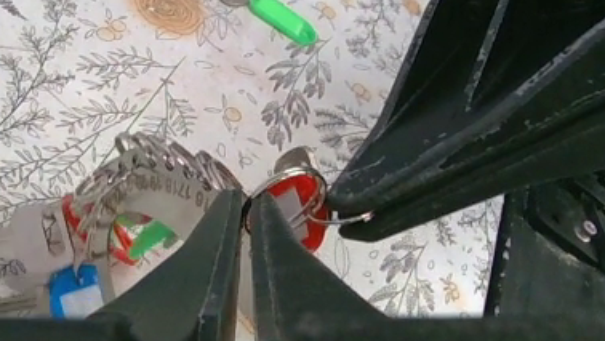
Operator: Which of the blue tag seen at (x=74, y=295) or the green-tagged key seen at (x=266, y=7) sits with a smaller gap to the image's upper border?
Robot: The green-tagged key
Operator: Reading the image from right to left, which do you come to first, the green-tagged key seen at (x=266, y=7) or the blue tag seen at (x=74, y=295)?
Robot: The green-tagged key
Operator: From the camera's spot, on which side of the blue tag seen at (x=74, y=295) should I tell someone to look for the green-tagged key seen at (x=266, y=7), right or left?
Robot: Right
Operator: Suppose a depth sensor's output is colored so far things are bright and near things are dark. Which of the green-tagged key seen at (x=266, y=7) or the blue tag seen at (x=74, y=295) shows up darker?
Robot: The blue tag
